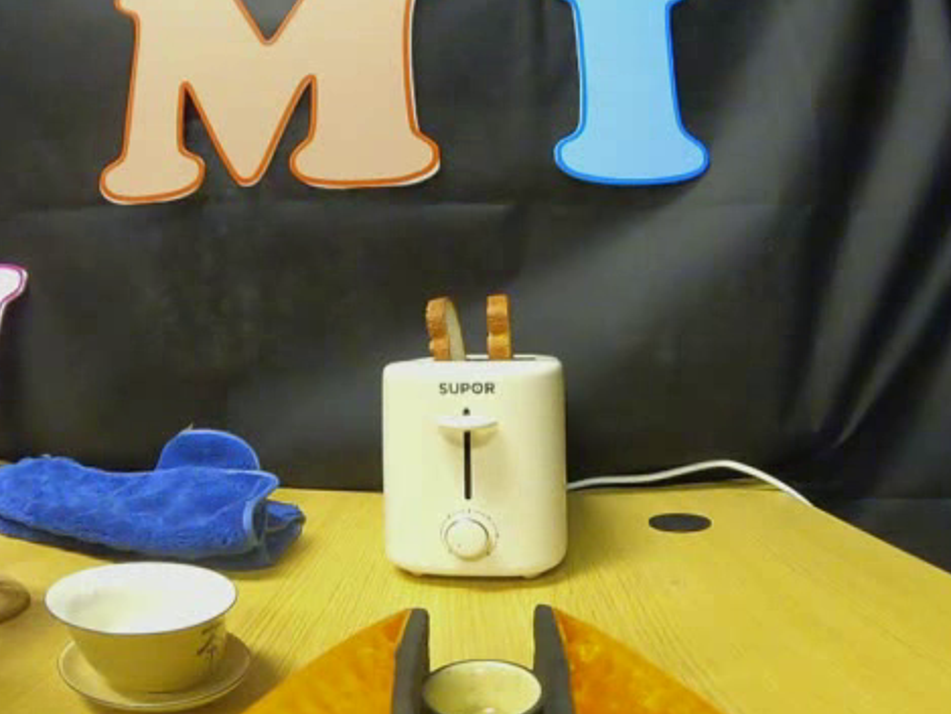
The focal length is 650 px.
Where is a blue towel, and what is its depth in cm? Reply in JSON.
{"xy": [185, 514], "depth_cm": 44.7}
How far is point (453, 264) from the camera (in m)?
0.696
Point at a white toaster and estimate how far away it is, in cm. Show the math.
Location: (473, 412)
Edge pixels: (384, 466), (564, 466)
Apparent size = 564 - 384 = 180 px
Real size ≈ 12.8 cm
Depth = focal length · real size / apparent size = 650 · 12.8 / 180 = 46.2 cm
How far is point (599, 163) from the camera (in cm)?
67.7
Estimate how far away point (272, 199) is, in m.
0.679
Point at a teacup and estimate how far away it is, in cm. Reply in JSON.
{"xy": [138, 609], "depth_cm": 25.6}
